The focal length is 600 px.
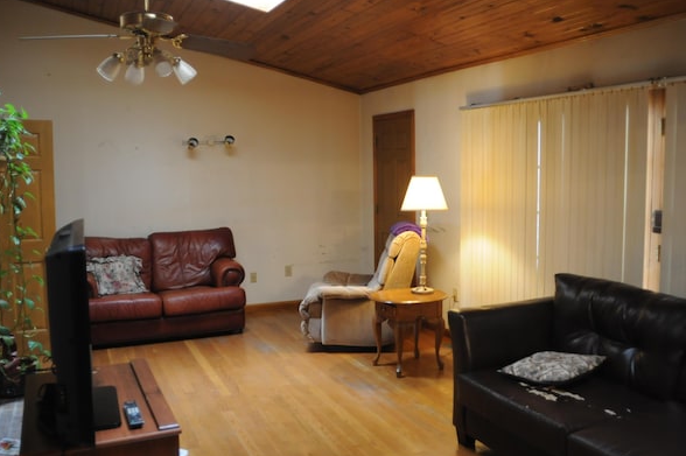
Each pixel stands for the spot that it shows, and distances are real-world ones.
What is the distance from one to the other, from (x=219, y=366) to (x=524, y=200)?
2594 millimetres

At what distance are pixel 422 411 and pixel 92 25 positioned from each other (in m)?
4.56

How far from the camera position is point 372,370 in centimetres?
442

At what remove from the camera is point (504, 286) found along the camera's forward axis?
451 cm

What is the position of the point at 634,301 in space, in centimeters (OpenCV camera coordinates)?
(144, 36, 295)

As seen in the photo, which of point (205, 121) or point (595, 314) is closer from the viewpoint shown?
point (595, 314)

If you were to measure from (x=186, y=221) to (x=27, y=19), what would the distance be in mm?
2284

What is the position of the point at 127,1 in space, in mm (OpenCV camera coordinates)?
(-1765, -1855, 4895)

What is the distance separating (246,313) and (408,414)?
3004 mm

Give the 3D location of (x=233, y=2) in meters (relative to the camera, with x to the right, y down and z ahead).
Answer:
(-0.80, -1.65, 4.37)

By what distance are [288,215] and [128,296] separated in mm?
2019

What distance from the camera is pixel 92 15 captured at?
5.49m

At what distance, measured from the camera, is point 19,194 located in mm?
4410

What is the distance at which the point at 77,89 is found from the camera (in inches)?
218

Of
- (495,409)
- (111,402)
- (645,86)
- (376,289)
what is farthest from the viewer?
(376,289)

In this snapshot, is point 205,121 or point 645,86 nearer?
point 645,86

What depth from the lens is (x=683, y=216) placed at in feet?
10.8

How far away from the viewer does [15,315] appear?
14.0ft

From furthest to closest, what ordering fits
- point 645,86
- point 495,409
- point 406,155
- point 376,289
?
point 406,155 → point 376,289 → point 645,86 → point 495,409

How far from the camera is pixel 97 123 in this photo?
5.63 m

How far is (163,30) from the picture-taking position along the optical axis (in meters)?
2.75

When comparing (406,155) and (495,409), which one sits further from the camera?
(406,155)

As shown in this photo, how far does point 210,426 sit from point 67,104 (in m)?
3.55
